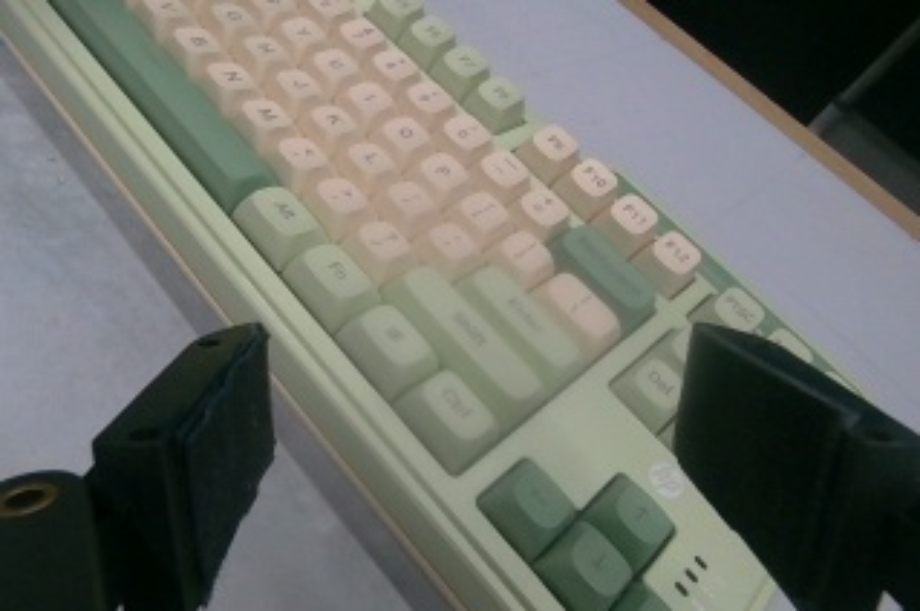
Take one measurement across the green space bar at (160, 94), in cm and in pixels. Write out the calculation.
True size ≈ 1.7 cm
Edges: (142, 110), (184, 75)
Apparent size = √((184 − 142)² + (110 − 75)²) = 55 px
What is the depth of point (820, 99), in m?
1.419
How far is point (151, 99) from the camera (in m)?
0.182
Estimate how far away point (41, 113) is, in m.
0.199
